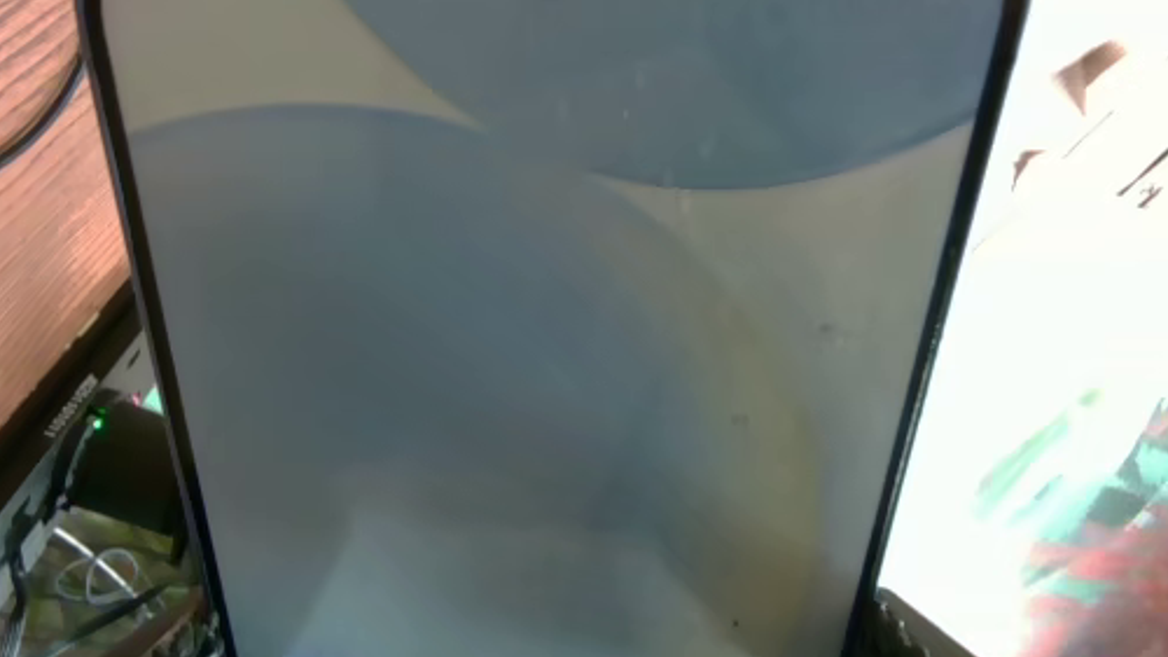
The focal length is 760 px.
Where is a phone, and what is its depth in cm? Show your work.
Pixel: (550, 183)
Endpoints: (155, 360), (926, 360)
Size in the image = 926 - 155 = 771 px
Actual size ≈ 7.5 cm
Distance from the camera = focal length · actual size / size in the image = 760 · 7.5 / 771 = 7.4 cm
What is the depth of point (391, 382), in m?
0.076
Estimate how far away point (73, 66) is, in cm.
32.8
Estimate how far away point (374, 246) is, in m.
0.070
